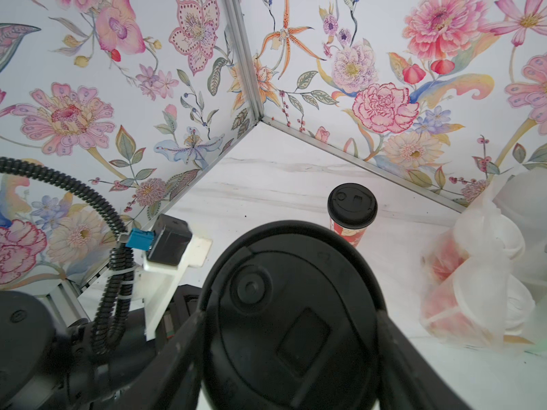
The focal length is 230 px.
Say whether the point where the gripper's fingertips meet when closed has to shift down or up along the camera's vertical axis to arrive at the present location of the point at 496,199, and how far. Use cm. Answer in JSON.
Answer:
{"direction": "up", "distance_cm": 5.5}

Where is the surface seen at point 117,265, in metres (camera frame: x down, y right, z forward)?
(0.046, -0.126, 0.197)

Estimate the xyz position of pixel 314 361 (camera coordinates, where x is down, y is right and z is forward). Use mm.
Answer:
(48, 14, 77)

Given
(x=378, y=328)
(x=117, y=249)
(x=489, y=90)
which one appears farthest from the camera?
(x=489, y=90)

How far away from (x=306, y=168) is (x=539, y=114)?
1.601ft

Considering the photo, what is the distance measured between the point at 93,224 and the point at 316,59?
0.70 meters

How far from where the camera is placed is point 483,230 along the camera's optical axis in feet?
1.10

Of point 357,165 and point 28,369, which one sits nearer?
point 28,369

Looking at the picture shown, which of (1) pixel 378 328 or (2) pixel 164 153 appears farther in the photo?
(2) pixel 164 153

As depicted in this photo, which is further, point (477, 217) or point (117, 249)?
point (477, 217)

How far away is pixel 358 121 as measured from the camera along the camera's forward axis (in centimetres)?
61.8

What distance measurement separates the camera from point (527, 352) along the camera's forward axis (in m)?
0.39

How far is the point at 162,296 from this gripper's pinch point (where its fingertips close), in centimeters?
15.7

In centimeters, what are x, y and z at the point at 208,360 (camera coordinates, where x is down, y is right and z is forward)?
(4.5, -2.0, 7.5)

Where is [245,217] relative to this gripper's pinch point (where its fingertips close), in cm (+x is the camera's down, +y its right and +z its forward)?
(-1.8, -8.0, 53.8)

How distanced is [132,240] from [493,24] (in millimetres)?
568

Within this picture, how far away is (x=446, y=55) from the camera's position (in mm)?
398

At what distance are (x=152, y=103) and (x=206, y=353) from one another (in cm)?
65.7

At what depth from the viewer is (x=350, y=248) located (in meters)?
0.09

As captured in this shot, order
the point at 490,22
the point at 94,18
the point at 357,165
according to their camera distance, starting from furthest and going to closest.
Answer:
the point at 357,165 > the point at 94,18 > the point at 490,22

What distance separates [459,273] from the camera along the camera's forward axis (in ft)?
1.06

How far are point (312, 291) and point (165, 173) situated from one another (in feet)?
2.39

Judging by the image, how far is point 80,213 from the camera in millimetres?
588

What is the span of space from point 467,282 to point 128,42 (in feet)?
2.46

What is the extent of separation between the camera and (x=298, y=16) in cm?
53.2

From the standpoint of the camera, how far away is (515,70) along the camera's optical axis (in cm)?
35.0

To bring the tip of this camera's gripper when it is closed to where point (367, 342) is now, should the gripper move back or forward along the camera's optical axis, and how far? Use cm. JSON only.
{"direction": "back", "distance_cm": 2.0}
